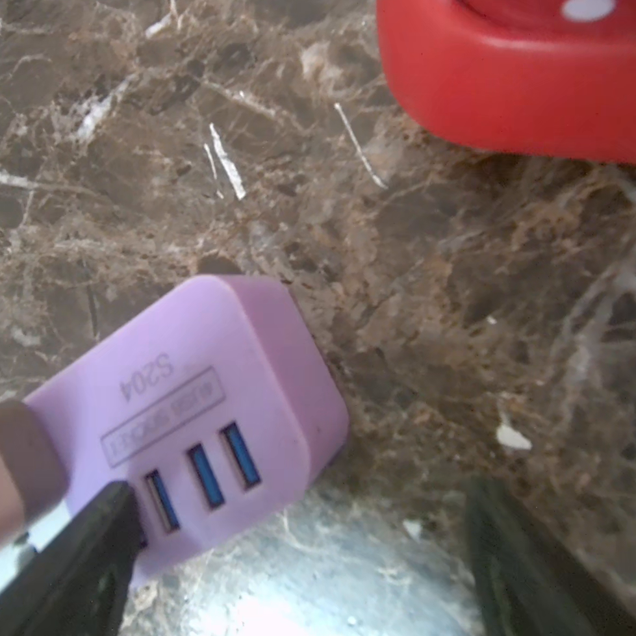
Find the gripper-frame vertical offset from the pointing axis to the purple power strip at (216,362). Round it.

Up 3 cm

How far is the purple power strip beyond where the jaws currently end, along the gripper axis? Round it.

Roughly 1 cm

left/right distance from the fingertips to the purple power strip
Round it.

Left 2 cm

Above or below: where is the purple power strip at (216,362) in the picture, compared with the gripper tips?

Above

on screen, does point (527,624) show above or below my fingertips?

Below

